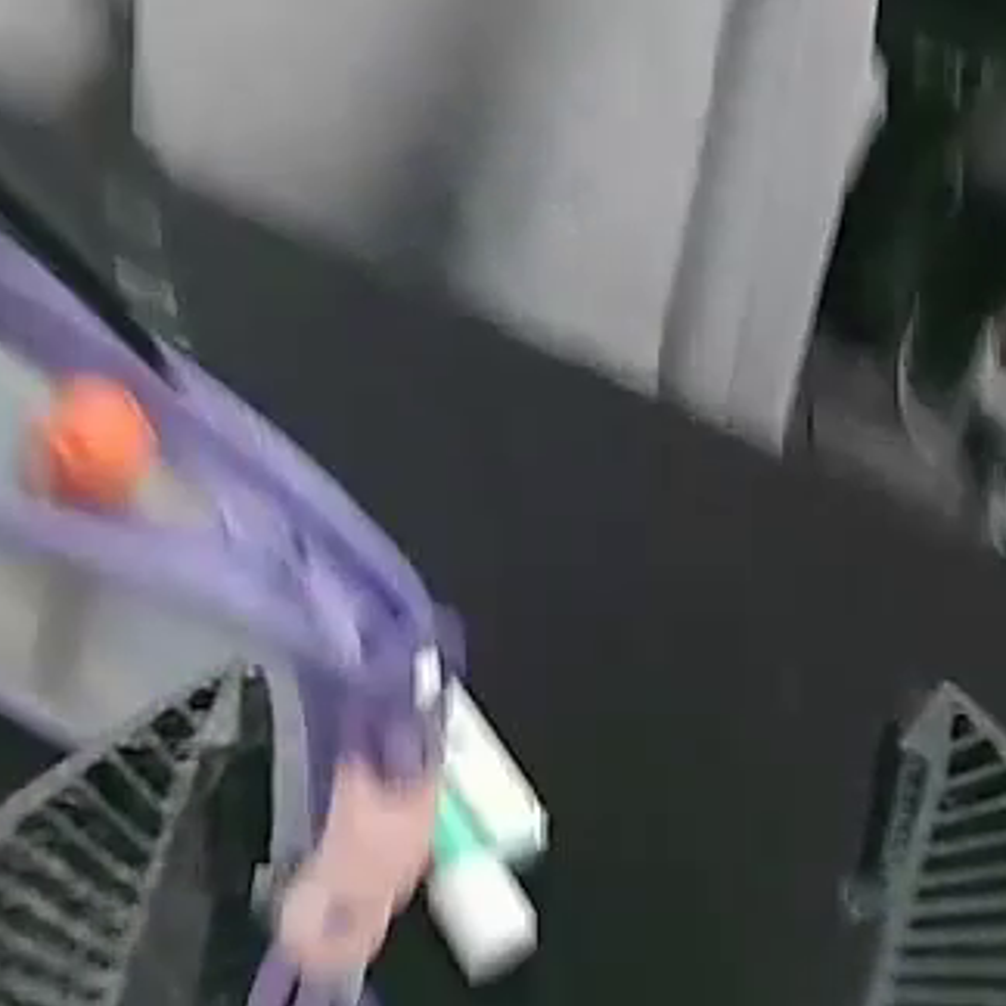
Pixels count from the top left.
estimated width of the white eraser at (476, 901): 2.3 cm
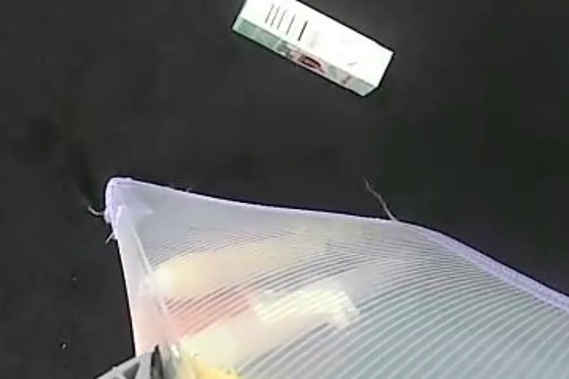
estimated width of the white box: 2.2 cm
